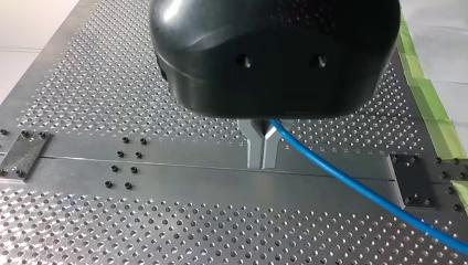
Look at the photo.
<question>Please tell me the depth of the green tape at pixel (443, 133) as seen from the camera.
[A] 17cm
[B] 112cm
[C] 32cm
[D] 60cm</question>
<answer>[D] 60cm</answer>
